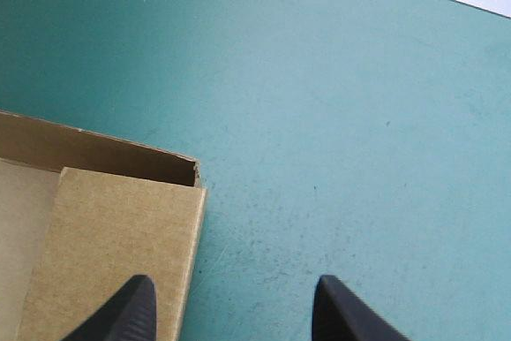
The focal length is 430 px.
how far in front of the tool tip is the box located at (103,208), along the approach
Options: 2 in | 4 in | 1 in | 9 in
4 in
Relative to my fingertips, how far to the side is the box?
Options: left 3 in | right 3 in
left 3 in
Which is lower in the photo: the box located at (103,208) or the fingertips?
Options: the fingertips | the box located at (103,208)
the fingertips
